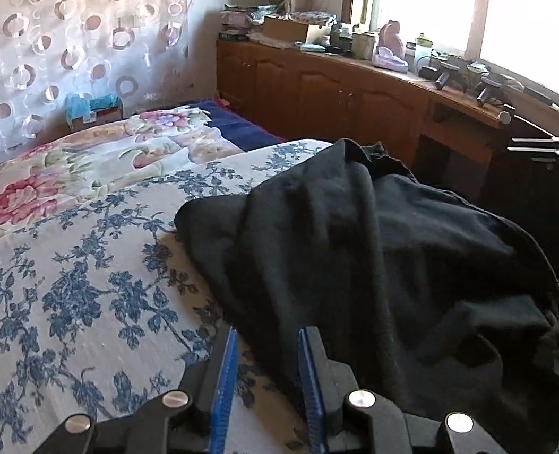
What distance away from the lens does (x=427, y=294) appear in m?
0.198

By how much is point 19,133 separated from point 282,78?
59.72 inches

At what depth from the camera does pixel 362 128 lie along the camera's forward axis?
1.370 m

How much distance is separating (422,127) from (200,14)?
153.0 centimetres

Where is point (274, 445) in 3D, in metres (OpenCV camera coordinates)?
(-0.002, 0.112, 0.141)

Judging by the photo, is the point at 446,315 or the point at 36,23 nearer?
the point at 446,315

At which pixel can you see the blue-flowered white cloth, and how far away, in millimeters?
(49, 315), 189 millimeters

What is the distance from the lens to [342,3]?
1.552m

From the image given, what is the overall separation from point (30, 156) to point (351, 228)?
49.46 inches

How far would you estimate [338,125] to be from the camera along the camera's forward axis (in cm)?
146.6

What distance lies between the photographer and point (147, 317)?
0.650 feet

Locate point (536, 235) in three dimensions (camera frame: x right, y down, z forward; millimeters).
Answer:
(641, 5, 626)

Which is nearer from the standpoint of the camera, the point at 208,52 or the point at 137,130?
the point at 137,130

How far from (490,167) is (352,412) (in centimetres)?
81.4

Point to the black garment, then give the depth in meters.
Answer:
[378, 272], 0.196 meters

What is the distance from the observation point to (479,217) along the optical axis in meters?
0.249

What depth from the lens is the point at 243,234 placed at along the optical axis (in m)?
0.245

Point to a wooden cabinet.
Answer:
(325, 92)

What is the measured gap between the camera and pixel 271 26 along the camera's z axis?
1.569 m

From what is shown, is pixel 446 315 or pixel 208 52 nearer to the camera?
pixel 446 315
